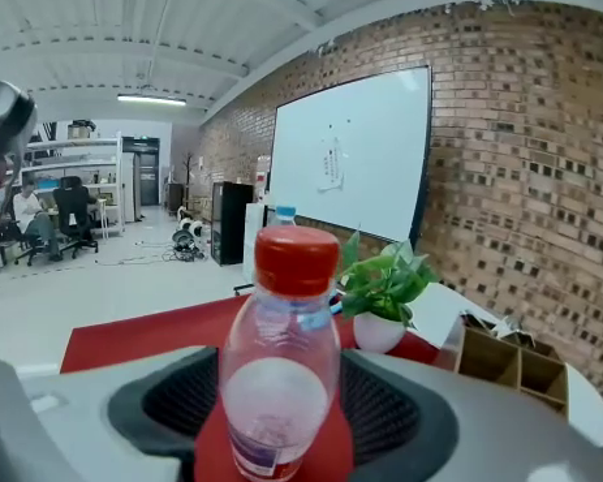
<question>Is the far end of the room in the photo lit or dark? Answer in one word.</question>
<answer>Lit</answer>
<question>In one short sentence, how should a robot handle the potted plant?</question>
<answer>Grip it gently by the pot and keep it upright, so the leaves aren't crushed.</answer>
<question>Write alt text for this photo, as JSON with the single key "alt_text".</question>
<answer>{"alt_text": "A clear plastic bottle with a red cap between two dark gripper pads, with a potted plant, a whiteboard and a brick wall behind it."}</answer>
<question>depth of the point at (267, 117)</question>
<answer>211.8 cm.</answer>
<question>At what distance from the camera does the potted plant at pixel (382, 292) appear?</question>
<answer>28.4 cm.</answer>
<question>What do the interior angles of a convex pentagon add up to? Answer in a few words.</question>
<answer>540 degrees</answer>
